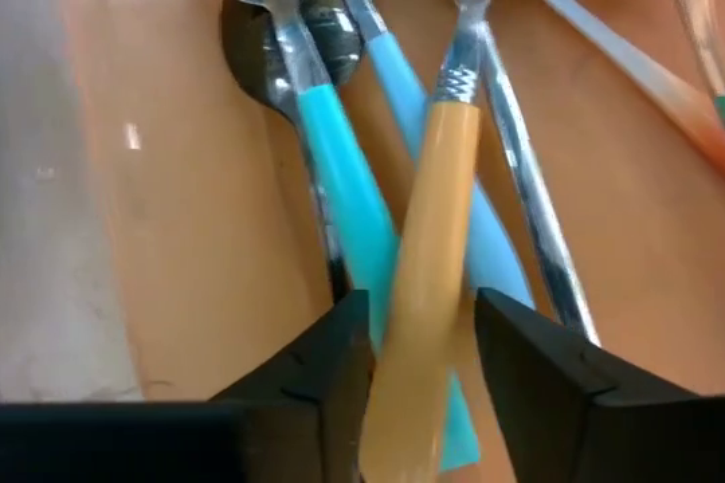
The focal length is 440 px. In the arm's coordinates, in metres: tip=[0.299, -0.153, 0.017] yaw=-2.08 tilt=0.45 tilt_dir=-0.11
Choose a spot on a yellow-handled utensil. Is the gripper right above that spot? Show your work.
Yellow-handled utensil: pixel (431, 201)
Going straight down, the gripper lands at: (431, 313)
Gap right in the picture ≈ 0.000 m
Gap up in the picture ≈ 0.026 m
Picture right, in the arm's axes = (cos(yaw), sin(yaw)) = (cos(-2.08), sin(-2.08)) = (-0.487, -0.873)
Picture up, in the arm's axes = (-sin(yaw), cos(yaw)) = (0.873, -0.487)
Move = gap right × picture right + gap up × picture up = 0.000 × (-0.487, -0.873) + 0.026 × (0.873, -0.487) = (0.023, -0.013) m
Target = tip + move = (0.299, -0.153) + (0.023, -0.013) = (0.322, -0.166) m
Distance to move = √(0.023² + (-0.013)²) = 0.026 m
Lined up (within 0.02 m)? 0.026 ≥ 0.02, so no
